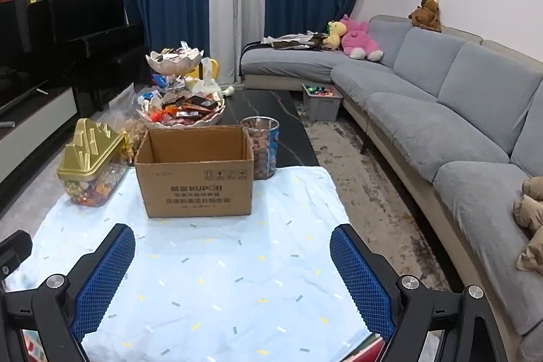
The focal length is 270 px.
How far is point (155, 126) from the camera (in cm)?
75.2
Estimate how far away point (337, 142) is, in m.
1.668
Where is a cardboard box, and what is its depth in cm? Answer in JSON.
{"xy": [191, 172], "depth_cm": 50.4}
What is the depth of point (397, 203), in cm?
113.2
